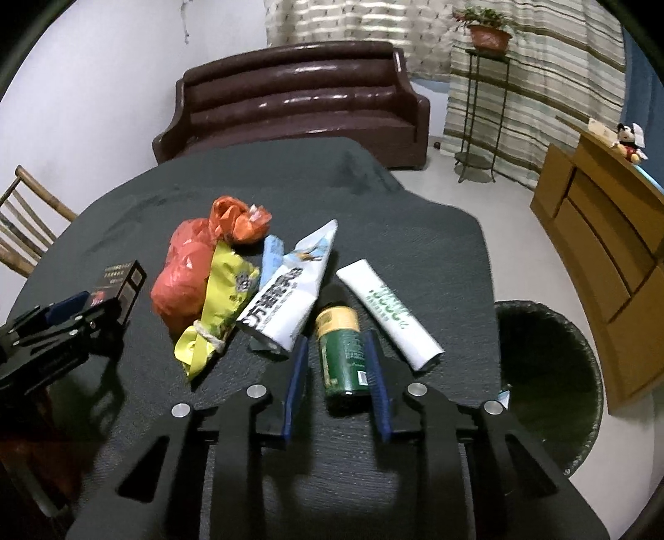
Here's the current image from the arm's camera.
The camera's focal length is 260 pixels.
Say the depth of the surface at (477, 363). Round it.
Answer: 5 inches
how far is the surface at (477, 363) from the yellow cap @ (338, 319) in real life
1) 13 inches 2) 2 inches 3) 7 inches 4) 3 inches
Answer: 4
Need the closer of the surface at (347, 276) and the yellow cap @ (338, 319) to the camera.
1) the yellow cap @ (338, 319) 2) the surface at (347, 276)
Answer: 1
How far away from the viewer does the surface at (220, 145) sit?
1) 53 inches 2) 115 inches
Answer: 1
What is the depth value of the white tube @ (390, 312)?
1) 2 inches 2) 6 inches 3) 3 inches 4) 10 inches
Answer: 2
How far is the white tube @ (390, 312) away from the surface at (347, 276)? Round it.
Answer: 2 inches
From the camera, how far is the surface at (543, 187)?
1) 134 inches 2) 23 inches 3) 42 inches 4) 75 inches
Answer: 3
